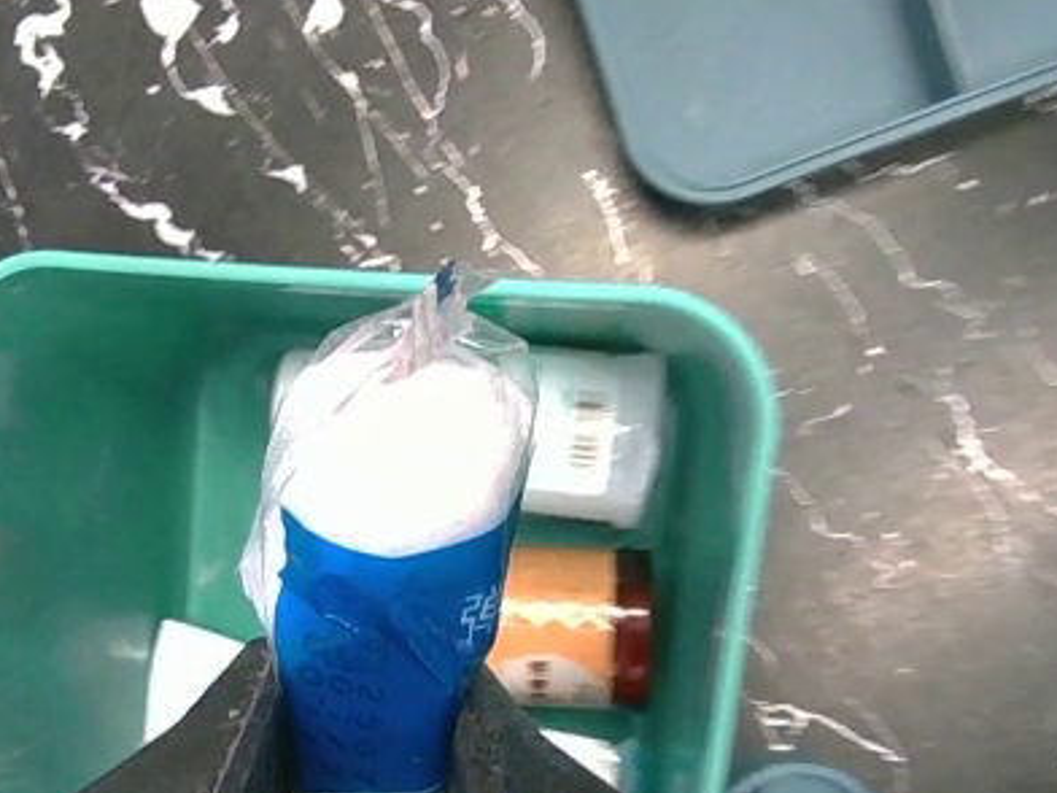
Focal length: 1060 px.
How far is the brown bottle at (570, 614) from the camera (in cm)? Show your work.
True size ≈ 4.0 cm
Endpoints: (570, 548), (570, 705)
Size in pixels = 705 - 548 = 157 px
Depth = focal length * true size / size in pixels = 1060 * 4.0 / 157 = 27.0 cm
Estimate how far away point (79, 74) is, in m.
0.32
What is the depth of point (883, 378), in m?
0.28
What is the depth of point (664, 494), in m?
0.27
